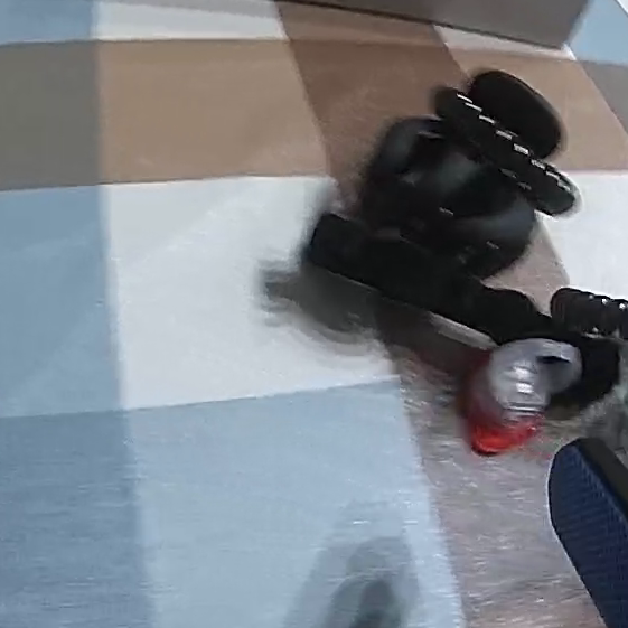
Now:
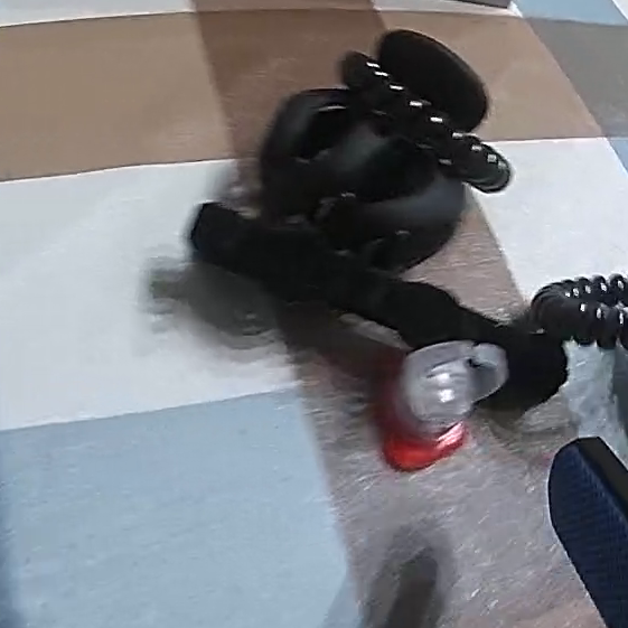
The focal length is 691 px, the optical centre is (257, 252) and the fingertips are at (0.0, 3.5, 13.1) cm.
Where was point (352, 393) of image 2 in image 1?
[441, 386]
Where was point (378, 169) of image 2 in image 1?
[471, 191]
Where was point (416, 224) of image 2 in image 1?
[502, 239]
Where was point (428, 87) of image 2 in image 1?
[514, 121]
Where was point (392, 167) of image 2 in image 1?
[482, 189]
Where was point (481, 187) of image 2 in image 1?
[550, 211]
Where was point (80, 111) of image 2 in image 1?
[189, 123]
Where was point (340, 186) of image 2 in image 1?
[439, 203]
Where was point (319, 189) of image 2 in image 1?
[417, 206]
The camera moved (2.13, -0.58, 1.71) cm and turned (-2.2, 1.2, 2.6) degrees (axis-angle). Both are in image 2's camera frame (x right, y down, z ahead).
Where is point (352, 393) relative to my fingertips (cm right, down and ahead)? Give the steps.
Same point in image 1: (441, 386)
Lens distortion: small
With the camera's turn undone = (441, 386) rotated by (2.2, -1.2, -2.6) degrees = (430, 350)
Disparity in x = 430 - 352 = 78 px
Pixels from centre = 430 - 257 = 173 px
Depth = (focal length × move right - pixels from centre × move ahead) / disparity = (691 × 2.13 - 173 × 1.71) / 78 = (1471.83 - 295.83) / 78 = 1176 / 78 = 15.1 cm
Right of the camera = (x - centre x) × depth / focal length = (352 - 257) × 15.1 / 691 = 2.1 cm
Down from the camera = (y - centre y) × depth / focal length = (393 - 252) × 15.1 / 691 = 3.1 cm
From the fingertips = (right, down, depth) - fingertips = (2.1, 3.1, 15.1) - (0.0, 3.5, 13.1) = (2.1, -0.4, 2.0) cm
Is that point where the fingertips would close? no
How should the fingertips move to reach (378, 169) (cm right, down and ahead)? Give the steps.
Same point in image 1: (471, 191)
Lens distortion: small
With the camera's turn undone = (471, 191) rotated by (2.2, -1.2, -2.6) degrees = (453, 155)
Disparity in x = 453 - 378 = 75 px
Pixels from centre = 453 - 257 = 196 px
Depth = (focal length × move right - pixels from centre × move ahead) / disparity = (691 × 2.13 - 196 × 1.71) / 75 = (1471.83 - 335.16) / 75 = 1136.67 / 75 = 15.2 cm
Right of the camera = (x - centre x) × depth / focal length = (378 - 257) × 15.2 / 691 = 2.7 cm
Down from the camera = (y - centre y) × depth / focal length = (169 - 252) × 15.2 / 691 = -1.8 cm
From the fingertips = (right, down, depth) - fingertips = (2.7, -1.8, 15.2) - (0.0, 3.5, 13.1) = (2.7, -5.3, 2.1) cm
Is that point where the fingertips would close? no
